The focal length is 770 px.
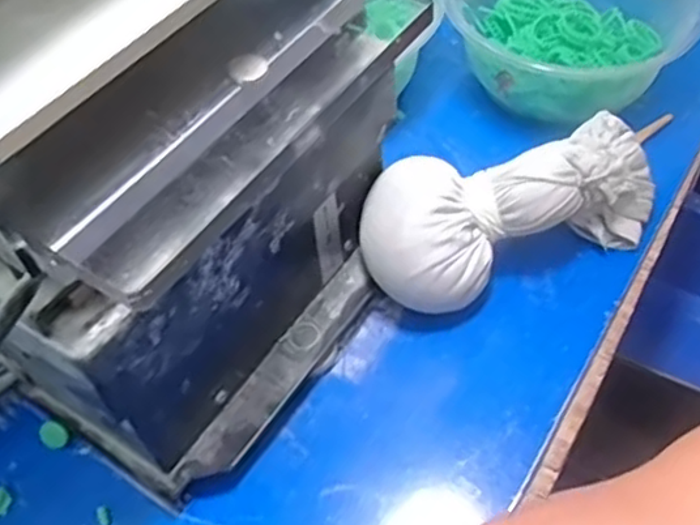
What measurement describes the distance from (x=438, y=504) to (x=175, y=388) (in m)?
0.11

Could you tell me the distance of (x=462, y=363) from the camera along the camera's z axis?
334 millimetres

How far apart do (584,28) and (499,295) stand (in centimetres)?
14.5

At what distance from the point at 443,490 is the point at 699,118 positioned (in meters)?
0.26

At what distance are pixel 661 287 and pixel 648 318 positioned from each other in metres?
0.03

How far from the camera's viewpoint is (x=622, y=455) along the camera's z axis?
461mm

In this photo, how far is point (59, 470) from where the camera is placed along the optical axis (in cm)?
32.2

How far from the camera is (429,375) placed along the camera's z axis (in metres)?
0.33

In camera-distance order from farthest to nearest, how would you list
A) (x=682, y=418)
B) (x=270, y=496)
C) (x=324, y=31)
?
(x=682, y=418) → (x=270, y=496) → (x=324, y=31)

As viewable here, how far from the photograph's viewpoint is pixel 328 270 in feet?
1.12

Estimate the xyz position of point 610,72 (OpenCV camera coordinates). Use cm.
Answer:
(12.2, -8.9, 34.7)

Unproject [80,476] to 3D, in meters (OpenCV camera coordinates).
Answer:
(-0.104, 0.082, 0.319)

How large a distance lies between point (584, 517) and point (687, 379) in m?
0.28

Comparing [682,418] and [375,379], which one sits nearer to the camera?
[375,379]

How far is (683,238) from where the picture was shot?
476 mm

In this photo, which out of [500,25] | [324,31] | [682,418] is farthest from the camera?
[682,418]

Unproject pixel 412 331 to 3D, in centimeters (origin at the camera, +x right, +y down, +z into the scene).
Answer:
(2.8, 3.0, 34.5)

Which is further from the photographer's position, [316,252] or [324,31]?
[316,252]

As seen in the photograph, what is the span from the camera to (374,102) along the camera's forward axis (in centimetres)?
29.9

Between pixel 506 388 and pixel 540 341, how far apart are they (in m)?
0.03

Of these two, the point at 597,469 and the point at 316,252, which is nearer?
the point at 316,252

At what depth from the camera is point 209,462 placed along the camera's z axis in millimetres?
302

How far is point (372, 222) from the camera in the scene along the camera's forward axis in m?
0.32
